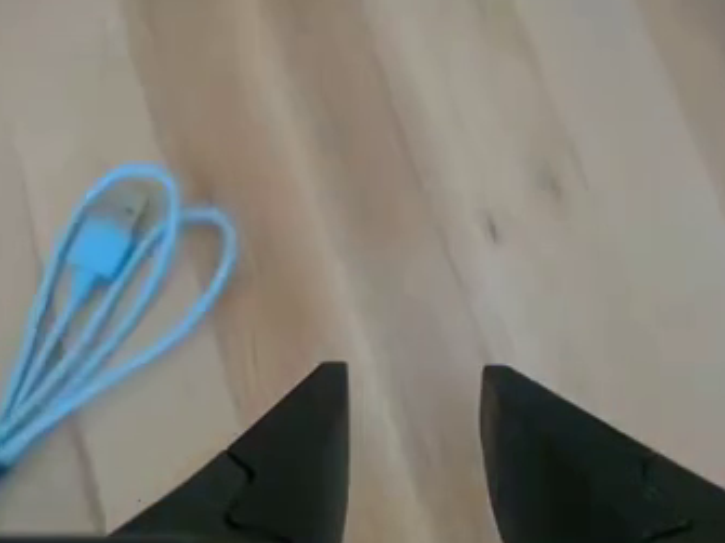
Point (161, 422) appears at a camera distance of 200 millimetres.
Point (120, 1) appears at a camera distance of 227 millimetres.
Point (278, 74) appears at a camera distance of 227 millimetres.
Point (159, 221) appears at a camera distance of 212 millimetres.
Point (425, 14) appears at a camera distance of 237 millimetres.
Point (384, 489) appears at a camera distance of 203 millimetres.
